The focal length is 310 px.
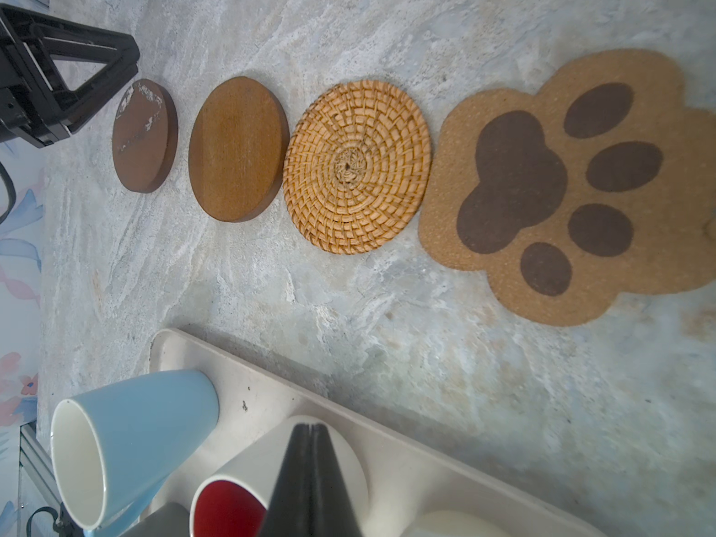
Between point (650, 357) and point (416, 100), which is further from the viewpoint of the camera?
point (416, 100)

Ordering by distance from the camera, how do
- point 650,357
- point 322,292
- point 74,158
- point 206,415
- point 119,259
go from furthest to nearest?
1. point 74,158
2. point 119,259
3. point 206,415
4. point 322,292
5. point 650,357

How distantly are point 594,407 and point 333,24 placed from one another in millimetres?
262

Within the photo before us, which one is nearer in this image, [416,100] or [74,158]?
[416,100]

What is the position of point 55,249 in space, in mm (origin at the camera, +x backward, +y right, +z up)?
(-411, -473, 28)

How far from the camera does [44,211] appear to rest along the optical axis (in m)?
0.423

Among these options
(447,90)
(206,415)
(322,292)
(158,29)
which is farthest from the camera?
(158,29)

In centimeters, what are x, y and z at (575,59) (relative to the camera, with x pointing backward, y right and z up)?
(-16.0, 9.8, 9.1)

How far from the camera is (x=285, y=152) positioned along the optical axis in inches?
8.93

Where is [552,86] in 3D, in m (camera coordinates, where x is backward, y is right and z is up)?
(-0.164, 0.091, 0.082)

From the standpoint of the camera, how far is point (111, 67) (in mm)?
208

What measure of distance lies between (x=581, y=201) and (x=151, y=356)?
36.2cm

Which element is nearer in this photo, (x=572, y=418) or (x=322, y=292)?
(x=572, y=418)

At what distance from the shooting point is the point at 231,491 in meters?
0.183

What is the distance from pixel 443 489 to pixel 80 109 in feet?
1.134

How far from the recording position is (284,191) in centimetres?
22.8

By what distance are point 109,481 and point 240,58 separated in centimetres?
31.0

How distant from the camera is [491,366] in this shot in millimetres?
185

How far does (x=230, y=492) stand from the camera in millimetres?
183

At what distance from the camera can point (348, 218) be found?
0.210m

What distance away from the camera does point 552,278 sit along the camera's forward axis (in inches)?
6.57

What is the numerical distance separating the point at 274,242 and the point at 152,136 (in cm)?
18.1

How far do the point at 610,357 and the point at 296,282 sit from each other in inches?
7.14
